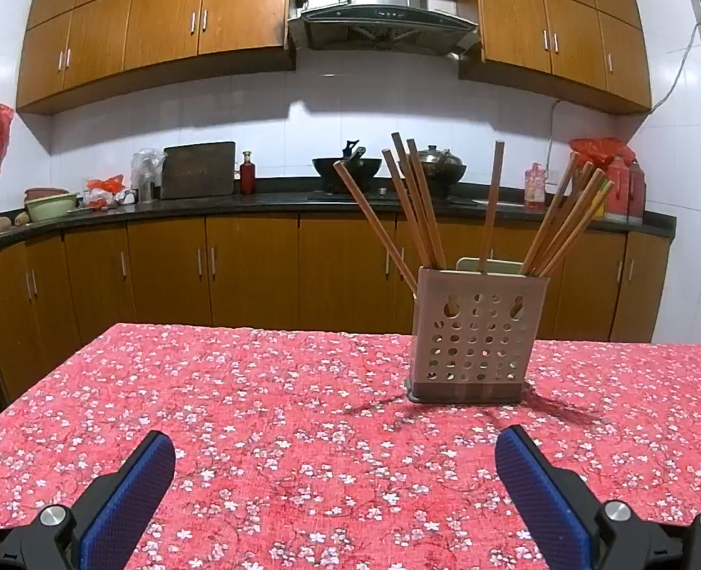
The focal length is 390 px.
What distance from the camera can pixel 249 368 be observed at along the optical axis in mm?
448

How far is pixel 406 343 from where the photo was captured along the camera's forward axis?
0.532 meters

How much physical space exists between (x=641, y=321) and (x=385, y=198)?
60.07 inches

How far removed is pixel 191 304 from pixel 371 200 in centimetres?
86.5

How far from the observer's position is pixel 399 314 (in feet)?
5.238

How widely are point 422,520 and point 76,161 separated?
2591 millimetres

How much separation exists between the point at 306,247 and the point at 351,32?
109.4 centimetres

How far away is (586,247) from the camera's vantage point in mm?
1545

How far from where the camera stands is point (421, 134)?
195.2 centimetres

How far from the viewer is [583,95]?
5.649 feet

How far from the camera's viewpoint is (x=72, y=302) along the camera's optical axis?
1516 millimetres

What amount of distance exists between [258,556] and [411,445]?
170 millimetres

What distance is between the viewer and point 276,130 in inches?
75.78

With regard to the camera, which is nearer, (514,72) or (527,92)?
(514,72)

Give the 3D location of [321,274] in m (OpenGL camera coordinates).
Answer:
(-0.115, 0.044, -1.537)

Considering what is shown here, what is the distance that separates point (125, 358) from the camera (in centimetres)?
44.8

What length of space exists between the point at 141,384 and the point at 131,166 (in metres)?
2.022

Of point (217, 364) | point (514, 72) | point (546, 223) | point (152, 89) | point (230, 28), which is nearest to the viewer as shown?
point (546, 223)

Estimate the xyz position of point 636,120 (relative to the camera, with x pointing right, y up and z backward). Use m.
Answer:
(1.742, 1.050, -1.722)

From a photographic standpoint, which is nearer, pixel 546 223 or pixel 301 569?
pixel 301 569

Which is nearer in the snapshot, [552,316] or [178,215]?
[178,215]

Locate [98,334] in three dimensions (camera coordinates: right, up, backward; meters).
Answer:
(-1.210, -0.212, -1.563)

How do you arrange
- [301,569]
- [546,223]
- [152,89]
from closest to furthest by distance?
1. [301,569]
2. [546,223]
3. [152,89]
